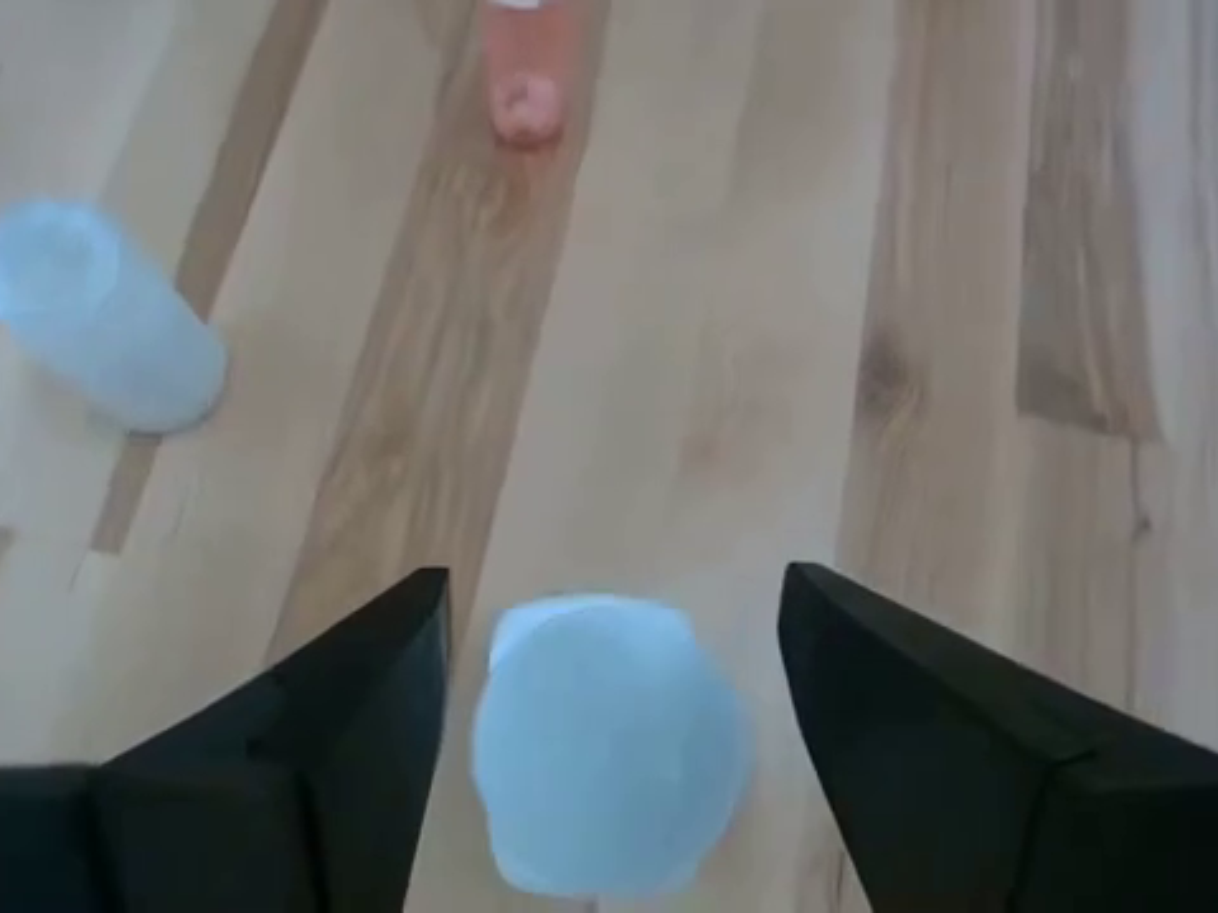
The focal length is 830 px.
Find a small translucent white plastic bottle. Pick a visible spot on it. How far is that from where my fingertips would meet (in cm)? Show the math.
Where the fingertips would meet: pixel (623, 604), depth ≈ 10.9 cm
Small translucent white plastic bottle: pixel (79, 292), depth ≈ 16.3 cm
Ahead = object depth - fingertip depth = 16.3 - 10.9 = 5.4 cm
Right of the fingertips ≈ -10.2 cm
Down from the fingertips ≈ -5.2 cm
Distance = sqrt(ahead^2 + right^2 + down^2) = sqrt(5.4^2 + (-10.2)^2 + (-5.2)^2) = 12.7 cm
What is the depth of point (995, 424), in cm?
22.4
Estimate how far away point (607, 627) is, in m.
0.124
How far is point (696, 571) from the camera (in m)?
0.210
